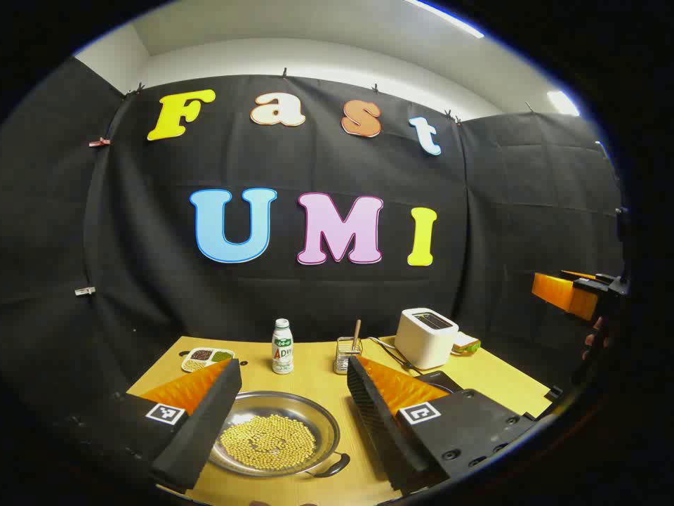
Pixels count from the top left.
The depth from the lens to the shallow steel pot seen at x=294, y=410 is 39.4 cm.
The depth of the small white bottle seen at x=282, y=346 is 56.6 cm.
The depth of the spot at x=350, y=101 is 87.5 cm.
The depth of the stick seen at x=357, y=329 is 68.1 cm.
